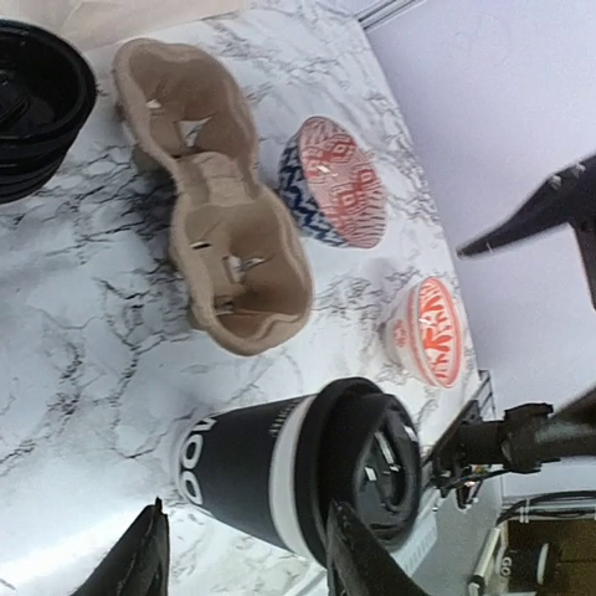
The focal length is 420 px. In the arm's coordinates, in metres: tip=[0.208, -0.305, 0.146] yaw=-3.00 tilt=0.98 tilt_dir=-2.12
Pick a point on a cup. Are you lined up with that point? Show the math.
Cup: pixel (265, 468)
Going straight down, the gripper lands at: (64, 465)
Gap right in the image ≈ 0.053 m
Gap up in the image ≈ 0.006 m
Image right, in the arm's axes = (cos(yaw), sin(yaw)) = (cos(-3.00), sin(-3.00)) = (-0.990, -0.141)
Image up, in the arm's axes = (-sin(yaw), cos(yaw)) = (0.141, -0.990)
Move = gap right * image right + gap up * image up = 0.053 * (-0.990, -0.141) + 0.006 * (0.141, -0.990) = (-0.052, -0.013) m
Target = tip + move = (0.208, -0.305) + (-0.052, -0.013) = (0.156, -0.318) m
Length of the move = sqrt((-0.052)^2 + (-0.013)^2) = 0.054 m
Lined up (within 0.02 m)? 0.054 >= 0.02, so no
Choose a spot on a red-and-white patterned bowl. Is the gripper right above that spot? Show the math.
Red-and-white patterned bowl: pixel (432, 311)
Going straight down, the gripper lands at: (64, 465)
Gap right in the image ≈ 0.370 m
Gap up in the image ≈ 0.134 m
Image right, in the arm's axes = (cos(yaw), sin(yaw)) = (cos(-3.00), sin(-3.00)) = (-0.990, -0.141)
Image up, in the arm's axes = (-sin(yaw), cos(yaw)) = (0.141, -0.990)
Move = gap right * image right + gap up * image up = 0.370 * (-0.990, -0.141) + 0.134 * (0.141, -0.990) = (-0.347, -0.185) m
Target = tip + move = (0.208, -0.305) + (-0.347, -0.185) = (-0.139, -0.490) m
Length of the move = sqrt((-0.347)^2 + (-0.185)^2) = 0.393 m
Lined up (within 0.02 m)? 0.393 >= 0.02, so no
